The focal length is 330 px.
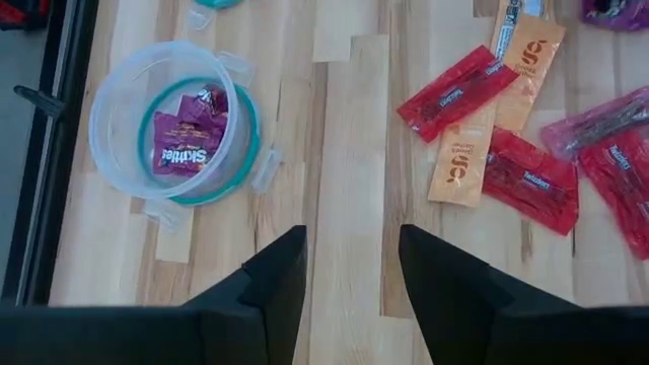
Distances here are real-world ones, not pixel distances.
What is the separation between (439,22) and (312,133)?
0.19 m

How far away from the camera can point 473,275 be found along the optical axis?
0.07 metres

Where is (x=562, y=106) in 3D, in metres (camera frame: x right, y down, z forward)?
(0.239, -0.079, 0.330)

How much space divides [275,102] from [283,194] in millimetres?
110

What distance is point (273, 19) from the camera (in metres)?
0.41

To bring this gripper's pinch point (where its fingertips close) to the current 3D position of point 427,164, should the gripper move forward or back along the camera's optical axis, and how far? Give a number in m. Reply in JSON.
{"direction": "forward", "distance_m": 0.237}

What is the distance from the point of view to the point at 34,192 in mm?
421

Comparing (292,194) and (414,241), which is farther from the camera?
(292,194)

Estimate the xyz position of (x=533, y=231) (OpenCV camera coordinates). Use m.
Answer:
(0.203, 0.046, 0.320)

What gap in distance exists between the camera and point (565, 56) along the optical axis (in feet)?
1.11

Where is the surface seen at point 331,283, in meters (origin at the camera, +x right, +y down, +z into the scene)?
(0.004, 0.106, 0.352)

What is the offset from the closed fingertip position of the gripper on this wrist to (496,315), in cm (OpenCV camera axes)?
(2.0, 0.4, -5.2)

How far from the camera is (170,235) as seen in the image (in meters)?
0.39

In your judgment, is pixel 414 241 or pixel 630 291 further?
pixel 630 291

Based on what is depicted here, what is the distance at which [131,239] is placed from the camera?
400mm

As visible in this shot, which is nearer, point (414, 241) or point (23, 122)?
point (414, 241)

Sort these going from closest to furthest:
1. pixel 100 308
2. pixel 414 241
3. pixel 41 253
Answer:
pixel 100 308, pixel 414 241, pixel 41 253

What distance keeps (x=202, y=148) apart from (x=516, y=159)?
1.069 ft

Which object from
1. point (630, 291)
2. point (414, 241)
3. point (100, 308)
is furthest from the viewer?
point (630, 291)

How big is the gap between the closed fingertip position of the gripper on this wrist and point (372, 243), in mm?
244

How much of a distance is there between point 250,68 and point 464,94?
0.820 ft

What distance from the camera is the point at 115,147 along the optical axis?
14.26 inches

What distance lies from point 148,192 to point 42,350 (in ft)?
1.03

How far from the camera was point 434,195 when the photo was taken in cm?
33.9

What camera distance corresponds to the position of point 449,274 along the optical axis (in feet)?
0.24

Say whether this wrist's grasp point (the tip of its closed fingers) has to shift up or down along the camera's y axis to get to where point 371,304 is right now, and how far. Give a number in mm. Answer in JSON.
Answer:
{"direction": "down", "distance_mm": 106}

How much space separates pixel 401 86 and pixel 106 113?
0.32 metres
